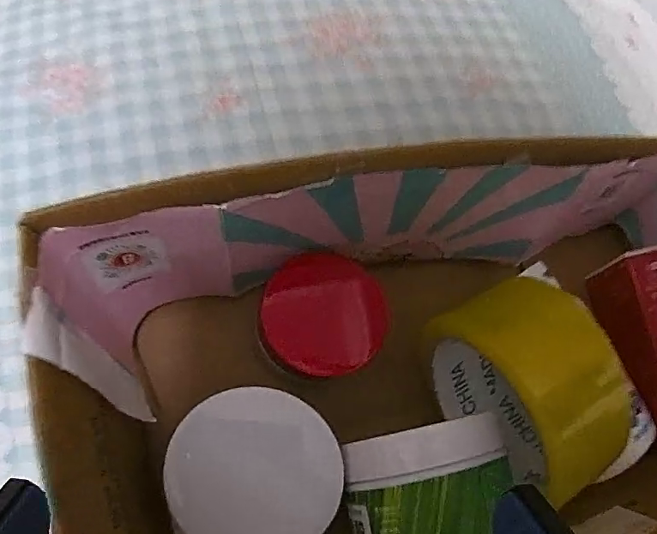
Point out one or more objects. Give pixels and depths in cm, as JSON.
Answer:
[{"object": "yellow tape roll", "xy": [539, 370], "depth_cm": 16.8}, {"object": "red-lidded jar", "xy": [322, 316], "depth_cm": 20.3}, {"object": "white-lidded jar", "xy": [254, 475], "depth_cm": 17.7}, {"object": "green tub", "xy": [424, 507], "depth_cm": 16.6}, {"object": "red carton", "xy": [655, 345], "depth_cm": 22.9}]

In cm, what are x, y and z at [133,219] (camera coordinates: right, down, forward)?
(-5.9, -1.6, 15.4)

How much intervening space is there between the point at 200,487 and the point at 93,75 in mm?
235

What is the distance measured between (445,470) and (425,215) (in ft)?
0.31

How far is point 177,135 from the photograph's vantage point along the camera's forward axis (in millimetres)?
267

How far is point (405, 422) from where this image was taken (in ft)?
0.75

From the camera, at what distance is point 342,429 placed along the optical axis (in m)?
0.22

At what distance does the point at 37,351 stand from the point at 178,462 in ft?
0.23

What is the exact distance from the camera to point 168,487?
17.2 cm

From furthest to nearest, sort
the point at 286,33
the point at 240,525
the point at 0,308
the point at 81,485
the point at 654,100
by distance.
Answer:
the point at 654,100, the point at 286,33, the point at 0,308, the point at 240,525, the point at 81,485

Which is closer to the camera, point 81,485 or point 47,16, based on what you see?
point 81,485

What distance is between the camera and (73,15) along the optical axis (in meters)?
0.29

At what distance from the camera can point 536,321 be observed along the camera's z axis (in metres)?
0.18

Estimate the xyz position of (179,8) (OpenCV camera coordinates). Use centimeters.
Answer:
(-8.9, -16.8, 29.9)

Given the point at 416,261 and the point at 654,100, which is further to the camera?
the point at 654,100

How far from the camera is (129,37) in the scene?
286 mm

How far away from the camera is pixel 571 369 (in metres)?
0.17

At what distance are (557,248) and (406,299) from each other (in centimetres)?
9.8
